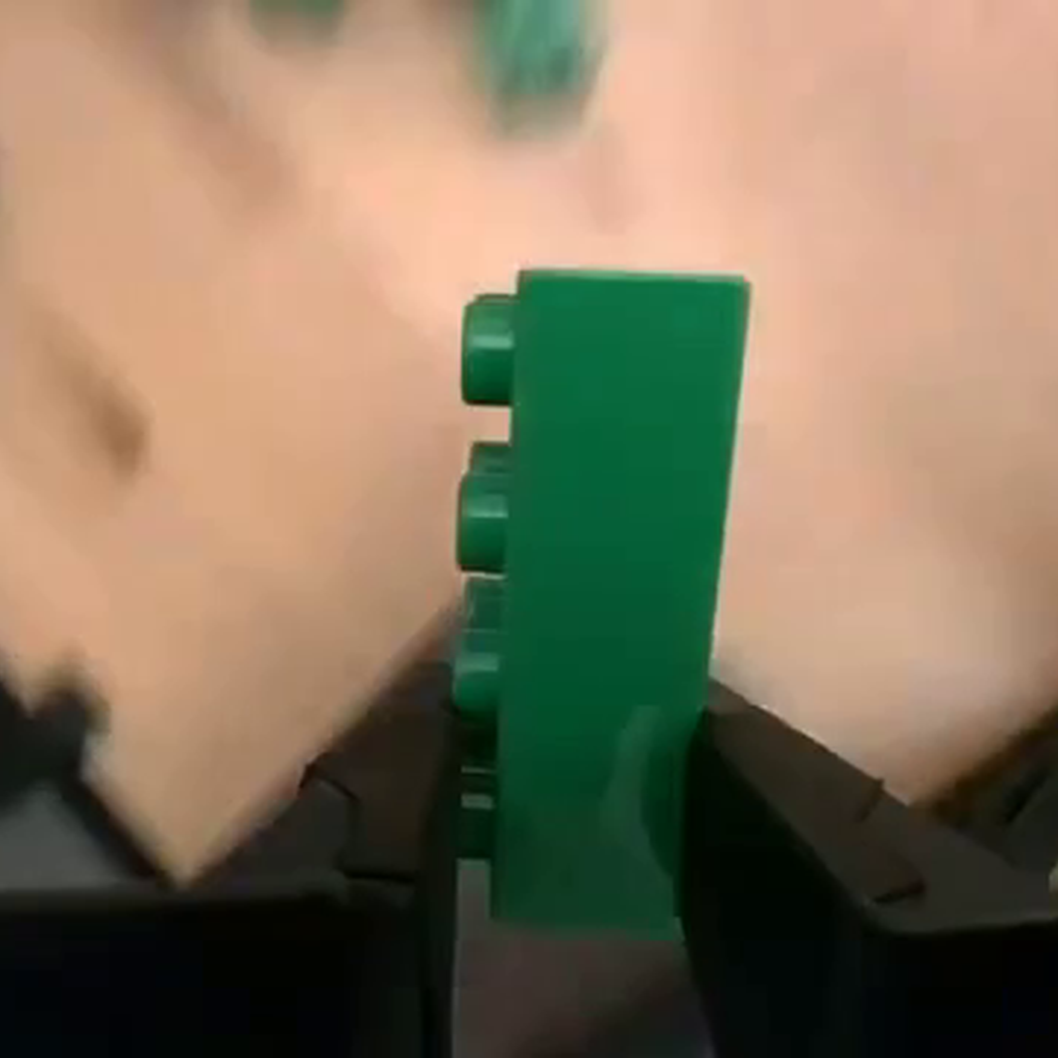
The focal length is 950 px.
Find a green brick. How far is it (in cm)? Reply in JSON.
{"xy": [609, 589], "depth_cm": 8.7}
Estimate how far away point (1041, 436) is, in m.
0.30
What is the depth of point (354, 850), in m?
0.06
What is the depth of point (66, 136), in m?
0.30
